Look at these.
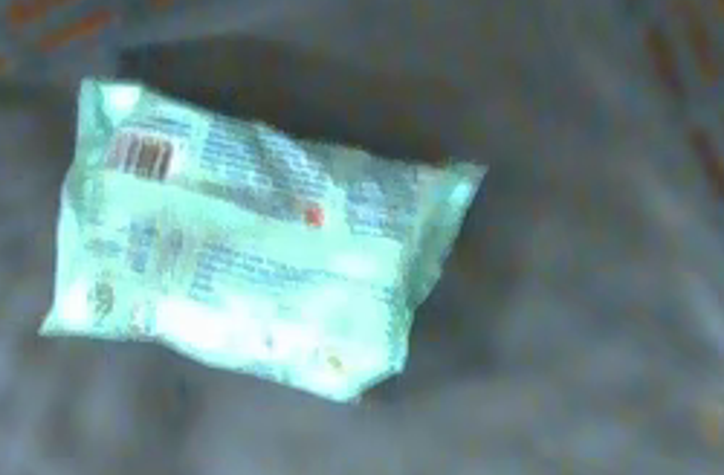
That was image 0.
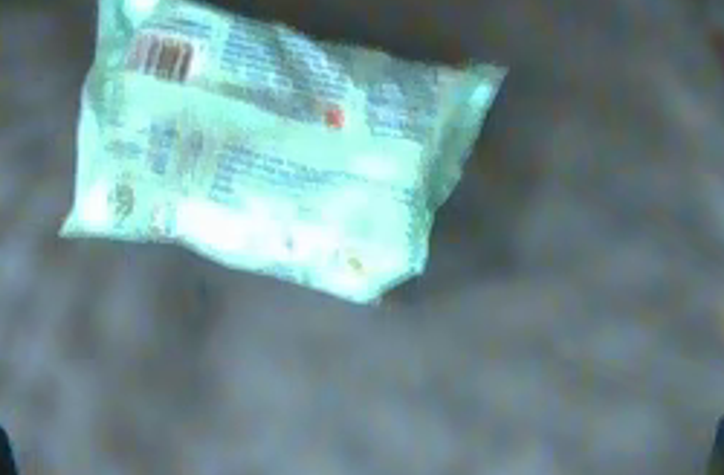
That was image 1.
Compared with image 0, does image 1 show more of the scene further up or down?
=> down
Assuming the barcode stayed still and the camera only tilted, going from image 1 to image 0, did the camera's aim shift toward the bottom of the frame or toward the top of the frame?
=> toward the top of the frame
